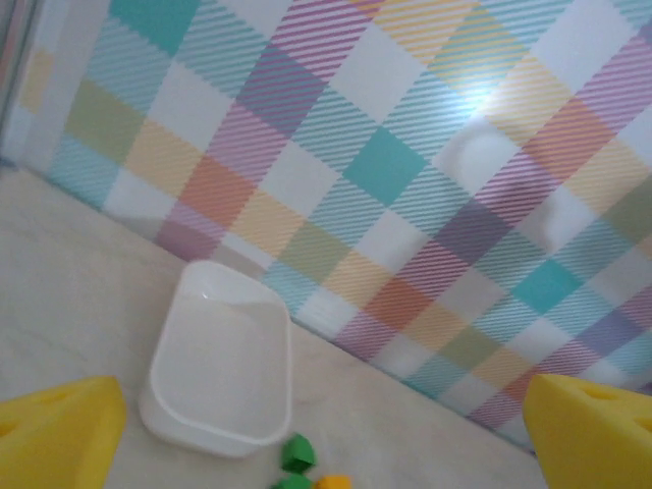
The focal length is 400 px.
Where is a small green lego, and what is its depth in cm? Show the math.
Pixel: (297, 453)
Endpoints: (282, 468), (310, 445)
Span in the image = √((310 − 282)² + (468 − 445)²) = 36 px
True span ≈ 4.1 cm
Depth = focal length × true span / span in the image = 400 × 4.1 / 36 = 45.6 cm
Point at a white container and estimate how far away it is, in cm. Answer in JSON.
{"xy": [216, 396], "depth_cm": 48.3}
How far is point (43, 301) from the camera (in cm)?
43.9
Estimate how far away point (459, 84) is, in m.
0.506
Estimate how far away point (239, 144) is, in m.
0.549
